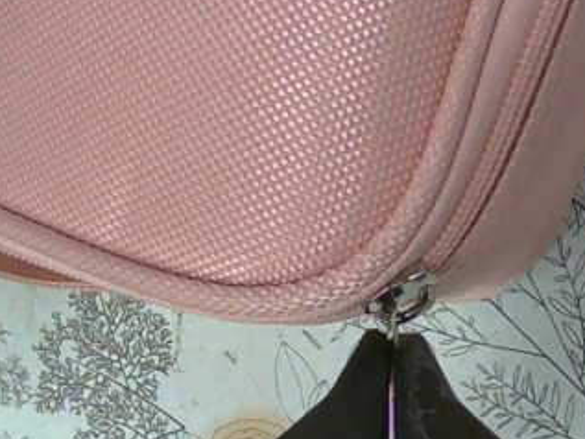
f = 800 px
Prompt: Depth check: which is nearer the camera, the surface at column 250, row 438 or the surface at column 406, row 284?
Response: Looks like the surface at column 406, row 284.

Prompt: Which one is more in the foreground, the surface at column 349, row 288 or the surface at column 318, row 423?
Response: I'd say the surface at column 318, row 423.

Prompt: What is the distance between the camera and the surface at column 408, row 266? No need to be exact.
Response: It's roughly 13 cm from the lens.

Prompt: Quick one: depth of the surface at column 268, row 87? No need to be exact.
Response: Roughly 12 cm.

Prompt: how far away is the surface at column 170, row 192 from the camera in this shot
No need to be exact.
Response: Maybe 13 cm.

